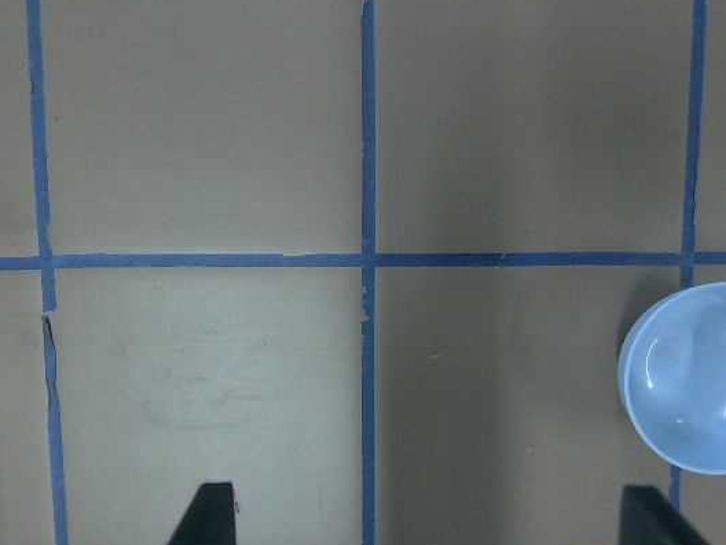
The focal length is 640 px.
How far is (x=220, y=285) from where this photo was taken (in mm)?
481

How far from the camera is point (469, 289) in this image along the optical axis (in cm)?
48.4

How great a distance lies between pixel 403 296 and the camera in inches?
19.06

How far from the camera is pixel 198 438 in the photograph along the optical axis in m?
0.49

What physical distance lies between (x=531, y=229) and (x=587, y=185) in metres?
0.05

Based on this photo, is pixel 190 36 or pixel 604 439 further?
pixel 604 439

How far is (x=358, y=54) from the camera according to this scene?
0.47m

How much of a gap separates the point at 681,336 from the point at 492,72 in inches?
9.51

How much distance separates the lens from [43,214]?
47.6cm

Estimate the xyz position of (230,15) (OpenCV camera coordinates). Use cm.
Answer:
(-9.6, -18.6, 46.6)

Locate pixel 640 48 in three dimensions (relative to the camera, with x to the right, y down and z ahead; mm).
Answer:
(201, -162, 472)

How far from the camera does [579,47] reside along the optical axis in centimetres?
47.1

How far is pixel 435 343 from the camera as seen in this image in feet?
1.60

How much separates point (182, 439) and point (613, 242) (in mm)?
363

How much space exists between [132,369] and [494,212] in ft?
0.98

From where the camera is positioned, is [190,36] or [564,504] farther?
[564,504]

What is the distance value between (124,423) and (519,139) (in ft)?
1.21

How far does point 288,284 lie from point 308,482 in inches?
6.18

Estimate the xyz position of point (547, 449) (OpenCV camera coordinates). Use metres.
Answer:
(0.144, 0.138, 0.496)

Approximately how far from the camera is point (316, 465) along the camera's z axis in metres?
0.49
